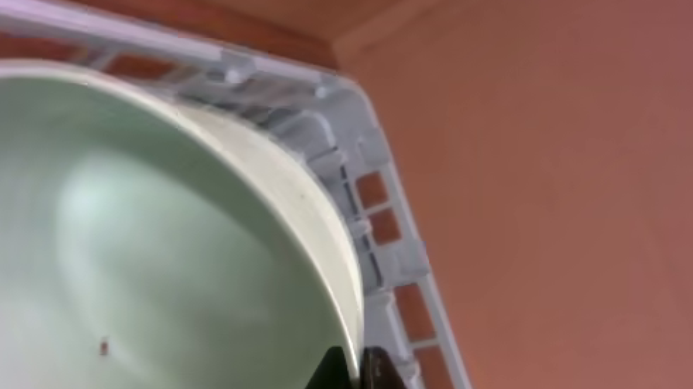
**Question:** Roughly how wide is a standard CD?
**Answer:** About 12 centimetres

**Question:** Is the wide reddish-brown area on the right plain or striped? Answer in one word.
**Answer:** Plain

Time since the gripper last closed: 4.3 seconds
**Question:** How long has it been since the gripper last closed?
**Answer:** It has been 4.3 seconds since the gripper last closed.

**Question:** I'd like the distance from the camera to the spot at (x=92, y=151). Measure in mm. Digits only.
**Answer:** 126

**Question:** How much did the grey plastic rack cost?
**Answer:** The photo doesn't show what the rack cost, so I can't tell.

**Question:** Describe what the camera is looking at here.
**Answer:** A pale green, rounded dish fills the left side, with a cream-coloured curved rim just behind it. Beyond them is a grey plastic rack or basket with openings, set against a reddish-brown background. The dark tips of the gripper show at the bottom edge.

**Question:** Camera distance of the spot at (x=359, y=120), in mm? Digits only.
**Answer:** 369

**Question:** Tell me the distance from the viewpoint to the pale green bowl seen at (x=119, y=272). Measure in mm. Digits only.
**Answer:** 146

